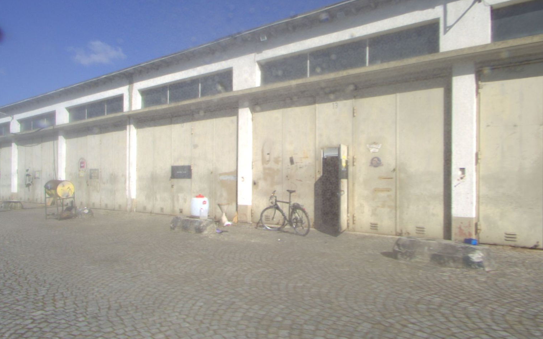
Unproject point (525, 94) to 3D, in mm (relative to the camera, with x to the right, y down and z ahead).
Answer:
(5034, -1437, 7190)

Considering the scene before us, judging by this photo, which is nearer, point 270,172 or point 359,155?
point 359,155

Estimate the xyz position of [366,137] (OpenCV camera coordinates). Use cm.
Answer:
(238, -78, 895)

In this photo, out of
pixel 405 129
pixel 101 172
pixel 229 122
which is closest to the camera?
pixel 405 129

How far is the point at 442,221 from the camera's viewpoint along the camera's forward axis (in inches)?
312

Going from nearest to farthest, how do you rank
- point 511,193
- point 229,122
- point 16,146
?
point 511,193 → point 229,122 → point 16,146

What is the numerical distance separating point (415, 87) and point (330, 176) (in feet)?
25.3

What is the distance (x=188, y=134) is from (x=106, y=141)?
5.35 meters

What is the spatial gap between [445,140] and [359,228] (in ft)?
9.26

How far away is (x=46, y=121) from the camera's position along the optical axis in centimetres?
1917

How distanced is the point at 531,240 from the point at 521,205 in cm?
67

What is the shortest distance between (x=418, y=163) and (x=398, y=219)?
53.3 inches

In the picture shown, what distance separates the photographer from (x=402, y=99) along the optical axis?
8.49 m

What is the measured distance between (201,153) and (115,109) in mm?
5779

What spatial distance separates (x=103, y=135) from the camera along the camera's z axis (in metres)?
15.8

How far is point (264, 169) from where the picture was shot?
35.1 ft

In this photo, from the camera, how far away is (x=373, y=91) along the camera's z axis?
29.2 ft

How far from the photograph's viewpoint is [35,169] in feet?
65.1

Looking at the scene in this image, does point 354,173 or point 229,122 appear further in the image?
point 229,122

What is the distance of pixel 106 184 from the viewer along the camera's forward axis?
15.6 meters

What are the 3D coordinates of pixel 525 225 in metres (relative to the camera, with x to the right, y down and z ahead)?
(5.00, 1.06, 7.09)

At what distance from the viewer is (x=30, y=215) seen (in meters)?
12.9

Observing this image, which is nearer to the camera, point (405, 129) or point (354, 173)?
point (405, 129)
